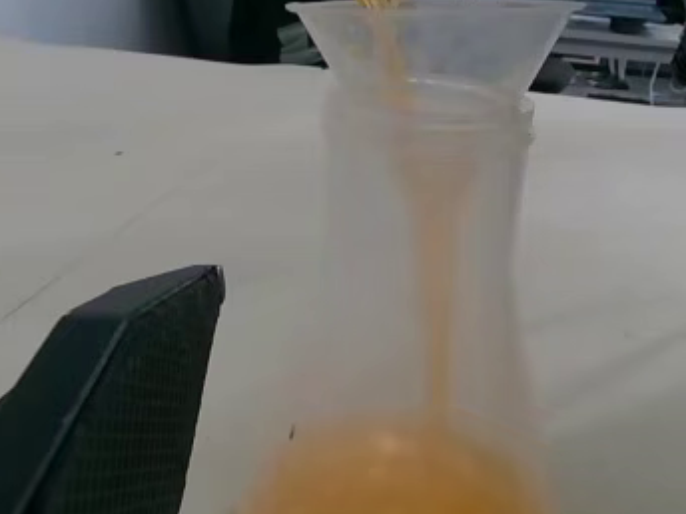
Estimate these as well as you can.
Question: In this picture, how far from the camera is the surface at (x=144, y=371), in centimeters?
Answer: 7.7 cm

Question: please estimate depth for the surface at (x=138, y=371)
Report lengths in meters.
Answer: 0.075 m

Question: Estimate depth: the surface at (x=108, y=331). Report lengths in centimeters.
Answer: 7.5 cm

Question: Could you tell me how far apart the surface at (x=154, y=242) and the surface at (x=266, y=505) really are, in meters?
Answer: 0.202 m

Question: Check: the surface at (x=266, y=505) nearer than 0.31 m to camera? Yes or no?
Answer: Yes

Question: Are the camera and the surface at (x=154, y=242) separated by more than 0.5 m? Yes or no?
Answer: No

